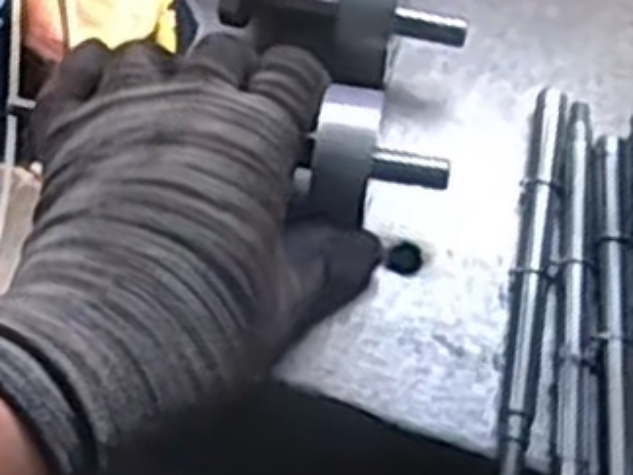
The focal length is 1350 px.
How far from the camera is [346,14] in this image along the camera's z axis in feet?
1.690

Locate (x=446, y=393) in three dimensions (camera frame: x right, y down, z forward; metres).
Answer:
(0.044, 0.053, 0.473)

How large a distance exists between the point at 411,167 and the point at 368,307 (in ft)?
0.173

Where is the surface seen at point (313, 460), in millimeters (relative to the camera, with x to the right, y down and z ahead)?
(-2, 139, 871)

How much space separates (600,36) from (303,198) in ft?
0.571

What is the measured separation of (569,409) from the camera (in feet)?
1.515

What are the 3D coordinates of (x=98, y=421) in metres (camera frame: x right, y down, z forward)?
(-0.062, 0.052, 0.392)

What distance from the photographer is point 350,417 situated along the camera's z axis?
2.873 feet

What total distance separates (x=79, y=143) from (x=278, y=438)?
45.3 centimetres

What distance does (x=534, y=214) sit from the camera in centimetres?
50.6

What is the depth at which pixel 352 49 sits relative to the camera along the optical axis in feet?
1.704

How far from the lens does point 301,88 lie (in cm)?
45.8

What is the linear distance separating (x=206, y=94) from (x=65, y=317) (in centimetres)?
9.7

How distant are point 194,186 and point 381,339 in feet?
0.321

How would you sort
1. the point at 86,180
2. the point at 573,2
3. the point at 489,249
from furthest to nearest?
the point at 573,2 > the point at 489,249 > the point at 86,180

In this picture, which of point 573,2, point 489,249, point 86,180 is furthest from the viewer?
point 573,2

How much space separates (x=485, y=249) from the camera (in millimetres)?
506

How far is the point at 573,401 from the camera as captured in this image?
464 mm

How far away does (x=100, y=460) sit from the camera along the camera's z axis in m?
0.393

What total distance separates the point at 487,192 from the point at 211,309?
151 mm

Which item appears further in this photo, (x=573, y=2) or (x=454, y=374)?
(x=573, y=2)

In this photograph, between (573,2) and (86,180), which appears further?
(573,2)
